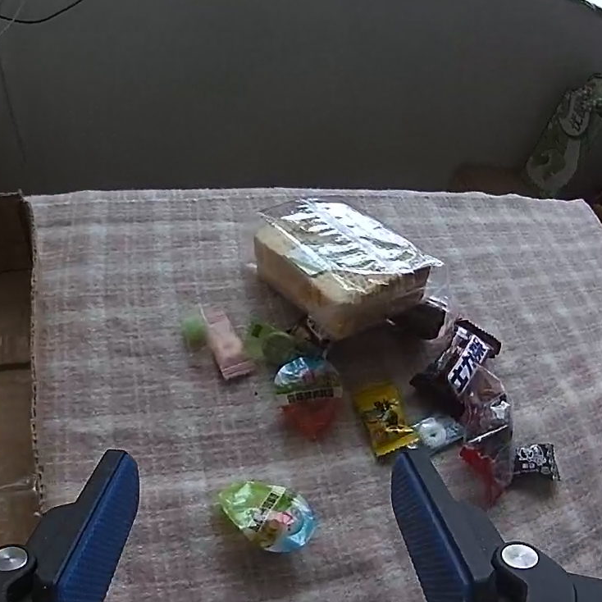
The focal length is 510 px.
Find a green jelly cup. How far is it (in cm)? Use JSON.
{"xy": [270, 515], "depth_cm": 23.8}
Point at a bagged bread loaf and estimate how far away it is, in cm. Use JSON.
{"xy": [335, 267], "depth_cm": 28.8}
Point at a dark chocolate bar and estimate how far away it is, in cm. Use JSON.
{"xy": [462, 358], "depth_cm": 32.1}
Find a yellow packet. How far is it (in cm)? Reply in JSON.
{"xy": [385, 419], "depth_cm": 29.6}
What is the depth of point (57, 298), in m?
0.317
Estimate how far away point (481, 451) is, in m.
0.272
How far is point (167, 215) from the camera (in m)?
0.376
